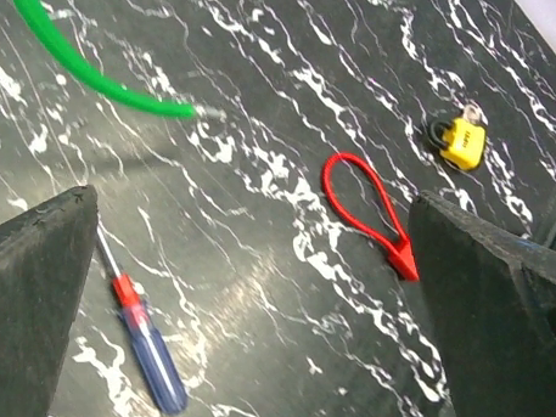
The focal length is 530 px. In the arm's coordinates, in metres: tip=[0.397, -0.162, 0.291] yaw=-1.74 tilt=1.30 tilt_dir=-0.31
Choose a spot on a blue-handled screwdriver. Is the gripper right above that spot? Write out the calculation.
Blue-handled screwdriver: pixel (149, 343)
Spot straight below the gripper: (77, 287)
Offset right in the picture ~ 0.051 m
Offset up in the picture ~ -0.037 m
Picture right, in the arm's axes = (cos(yaw), sin(yaw)) = (cos(-1.74), sin(-1.74)) = (-0.168, -0.986)
Picture up, in the arm's axes = (-sin(yaw), cos(yaw)) = (0.986, -0.168)
Move = offset right * picture right + offset up * picture up = 0.051 * (-0.168, -0.986) + (-0.037) * (0.986, -0.168) = (-0.045, -0.044) m
Goal = tip + move = (0.397, -0.162) + (-0.045, -0.044) = (0.352, -0.206) m
Length of the move = sqrt((-0.045)**2 + (-0.044)**2) = 0.063 m
Lined up (within 0.02 m)? 0.063 >= 0.02, so no
